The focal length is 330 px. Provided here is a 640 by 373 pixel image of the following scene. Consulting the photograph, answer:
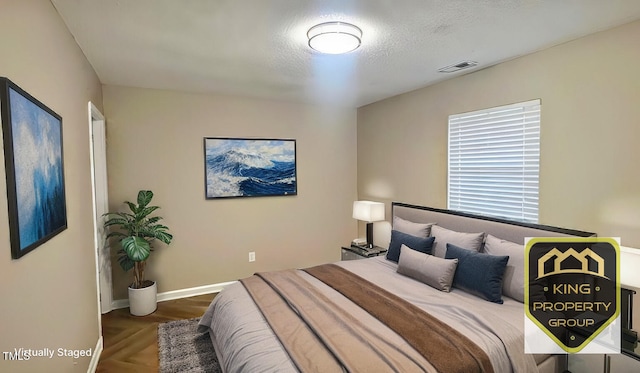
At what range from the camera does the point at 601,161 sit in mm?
2311

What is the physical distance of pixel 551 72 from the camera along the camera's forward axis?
8.45 feet

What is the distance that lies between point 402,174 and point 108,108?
11.4 ft

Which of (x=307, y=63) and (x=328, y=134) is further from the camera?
(x=328, y=134)

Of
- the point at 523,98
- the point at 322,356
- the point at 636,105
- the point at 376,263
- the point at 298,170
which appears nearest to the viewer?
the point at 322,356

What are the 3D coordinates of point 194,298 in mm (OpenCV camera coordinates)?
(-1531, 1366, 3982)

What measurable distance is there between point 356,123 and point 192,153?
7.99ft

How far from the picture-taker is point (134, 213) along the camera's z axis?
138 inches

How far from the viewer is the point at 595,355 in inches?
81.2

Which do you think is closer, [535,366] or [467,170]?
[535,366]

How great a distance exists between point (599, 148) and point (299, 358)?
248 cm

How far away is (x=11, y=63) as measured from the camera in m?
1.30

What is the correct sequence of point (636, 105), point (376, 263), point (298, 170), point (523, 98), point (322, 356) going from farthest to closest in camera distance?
1. point (298, 170)
2. point (376, 263)
3. point (523, 98)
4. point (636, 105)
5. point (322, 356)

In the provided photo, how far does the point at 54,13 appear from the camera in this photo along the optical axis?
73.6 inches

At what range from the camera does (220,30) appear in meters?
2.21

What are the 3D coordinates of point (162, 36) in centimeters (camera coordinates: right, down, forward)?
(-111, -106, 230)

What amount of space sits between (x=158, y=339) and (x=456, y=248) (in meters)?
2.80

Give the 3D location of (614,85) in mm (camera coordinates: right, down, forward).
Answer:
(2005, -688, 2223)

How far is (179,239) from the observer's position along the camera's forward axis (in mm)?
3986

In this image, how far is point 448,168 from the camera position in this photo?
140 inches

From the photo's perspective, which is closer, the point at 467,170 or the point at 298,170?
the point at 467,170

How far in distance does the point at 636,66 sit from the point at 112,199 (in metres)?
4.72

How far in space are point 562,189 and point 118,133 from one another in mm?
4324
